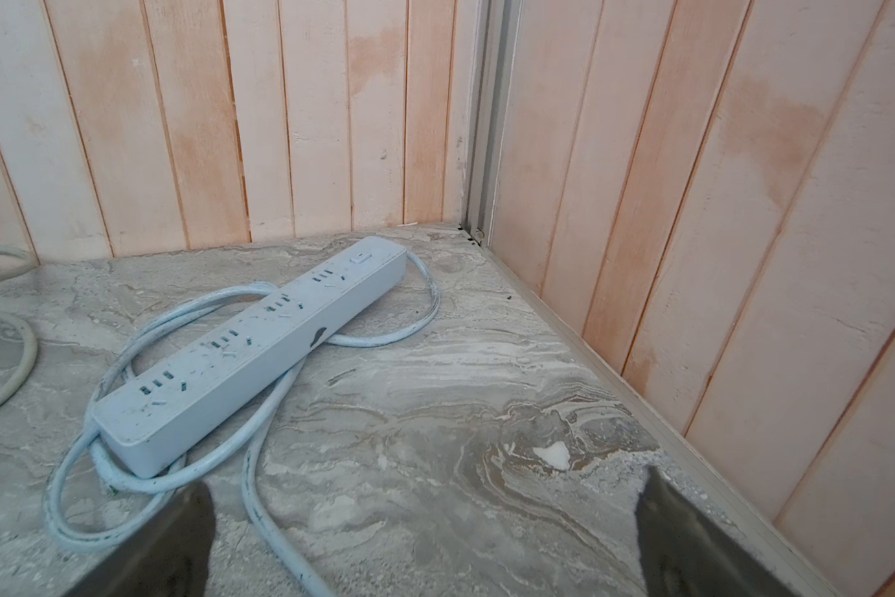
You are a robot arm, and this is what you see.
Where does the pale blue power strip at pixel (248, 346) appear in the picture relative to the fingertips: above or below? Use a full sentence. The pale blue power strip at pixel (248, 346) appears above the fingertips in the picture.
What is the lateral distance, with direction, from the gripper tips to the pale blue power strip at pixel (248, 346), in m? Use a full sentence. Lining my fingers up with the pale blue power strip at pixel (248, 346) takes a sideways move of 0.11 m to the left.
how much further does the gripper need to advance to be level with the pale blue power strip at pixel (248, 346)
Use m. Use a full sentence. Measured along the approach axis, the fingertips are short of the pale blue power strip at pixel (248, 346) by 0.15 m.
